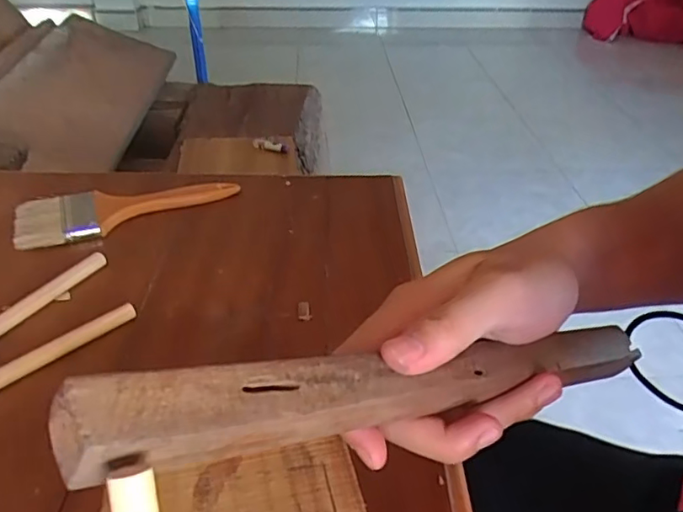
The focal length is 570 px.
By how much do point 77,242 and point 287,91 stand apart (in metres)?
1.02

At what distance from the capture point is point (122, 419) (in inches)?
6.09

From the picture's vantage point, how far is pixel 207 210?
52.6 centimetres

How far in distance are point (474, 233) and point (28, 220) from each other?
1413 millimetres

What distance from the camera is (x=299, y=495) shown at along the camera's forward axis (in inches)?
9.92

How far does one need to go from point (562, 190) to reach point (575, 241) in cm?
175.5

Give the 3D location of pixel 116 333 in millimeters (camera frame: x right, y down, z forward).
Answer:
(-154, 53, 387)

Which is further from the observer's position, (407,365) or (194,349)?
(194,349)

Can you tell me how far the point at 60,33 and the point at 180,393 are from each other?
1861 millimetres

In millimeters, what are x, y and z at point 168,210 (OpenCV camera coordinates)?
(-157, -41, 517)

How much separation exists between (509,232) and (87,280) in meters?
1.56

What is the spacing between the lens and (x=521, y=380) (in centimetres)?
26.8

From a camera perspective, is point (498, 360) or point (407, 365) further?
point (498, 360)

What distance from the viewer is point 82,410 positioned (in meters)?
0.15

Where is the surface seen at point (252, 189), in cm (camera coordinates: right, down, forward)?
(-8.6, -6.5, 54.7)

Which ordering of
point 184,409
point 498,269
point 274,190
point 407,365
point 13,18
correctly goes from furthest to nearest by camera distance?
point 13,18 → point 274,190 → point 498,269 → point 407,365 → point 184,409

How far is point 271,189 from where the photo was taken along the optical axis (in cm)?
54.7

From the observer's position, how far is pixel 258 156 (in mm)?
1184

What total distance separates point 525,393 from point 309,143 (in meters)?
1.02

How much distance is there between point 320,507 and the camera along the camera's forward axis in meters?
0.25

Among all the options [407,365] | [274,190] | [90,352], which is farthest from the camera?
[274,190]

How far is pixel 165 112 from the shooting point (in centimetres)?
142.1
